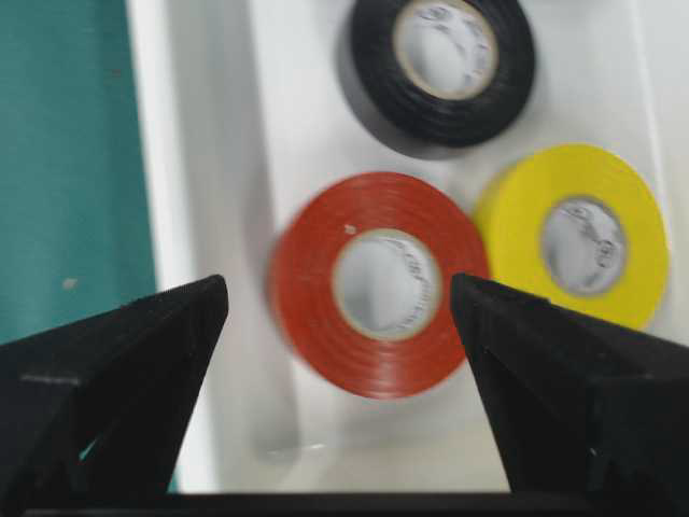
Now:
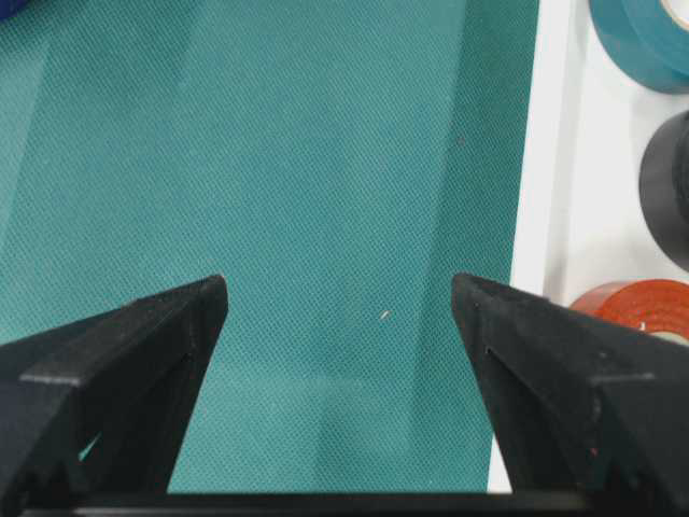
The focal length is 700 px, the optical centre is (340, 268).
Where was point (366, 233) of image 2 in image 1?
[26, 198]
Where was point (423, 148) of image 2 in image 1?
[74, 89]
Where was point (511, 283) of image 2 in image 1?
[153, 218]
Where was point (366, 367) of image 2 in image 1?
hidden
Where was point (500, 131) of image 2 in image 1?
hidden
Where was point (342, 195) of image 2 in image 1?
out of view
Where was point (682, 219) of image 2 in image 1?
[373, 99]
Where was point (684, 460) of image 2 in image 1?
on the gripper
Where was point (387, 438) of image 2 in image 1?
hidden
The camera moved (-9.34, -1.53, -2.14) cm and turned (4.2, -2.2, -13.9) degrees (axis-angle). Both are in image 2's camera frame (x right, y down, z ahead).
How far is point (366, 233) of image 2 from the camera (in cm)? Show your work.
Match in image 1: (26, 198)
Lens distortion: small
Corrected for the turn = (26, 198) rotated by (-4.2, 2.2, 13.9) degrees = (79, 181)
Disparity in x = 79 - 366 = -287 px
Pixels from centre = 79 - 340 = -261 px
Depth = (focal length × move right - pixels from centre × move ahead) / disparity = (700 × (-9.34) - (-261) × (-2.14)) / (-287) = (-6538 - 558.54) / (-287) = -7096.54 / (-287) = 24.7 cm
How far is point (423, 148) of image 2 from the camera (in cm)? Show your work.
Match in image 1: (74, 89)
Lens distortion: small
Corrected for the turn = (74, 89) rotated by (-4.2, 2.2, 13.9) degrees = (152, 91)
Disparity in x = 152 - 423 = -271 px
Pixels from centre = 152 - 340 = -188 px
Depth = (focal length × move right - pixels from centre × move ahead) / disparity = (700 × (-9.34) - (-188) × (-2.14)) / (-271) = (-6538 - 402.32) / (-271) = -6940.32 / (-271) = 25.6 cm
